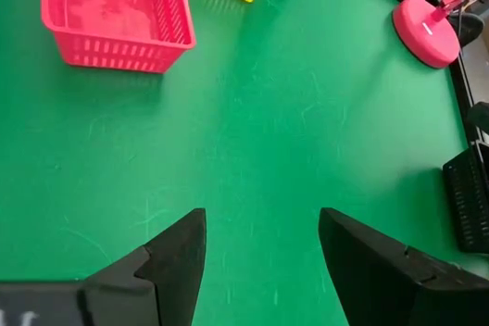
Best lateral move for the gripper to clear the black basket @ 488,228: left.
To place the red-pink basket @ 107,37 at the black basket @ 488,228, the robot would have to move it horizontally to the right in the image.
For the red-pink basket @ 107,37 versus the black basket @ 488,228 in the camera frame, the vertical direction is up.
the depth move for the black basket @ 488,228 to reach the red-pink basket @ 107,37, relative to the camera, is closer
